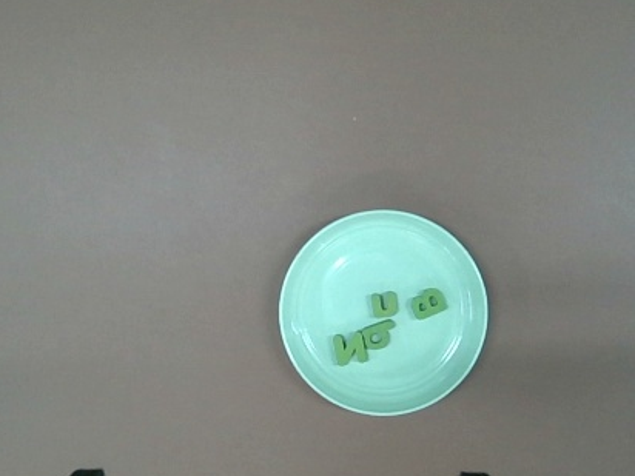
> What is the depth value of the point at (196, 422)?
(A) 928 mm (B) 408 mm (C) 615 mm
(C) 615 mm
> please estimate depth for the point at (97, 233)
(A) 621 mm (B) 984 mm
(A) 621 mm
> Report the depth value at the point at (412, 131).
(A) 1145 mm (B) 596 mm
(B) 596 mm
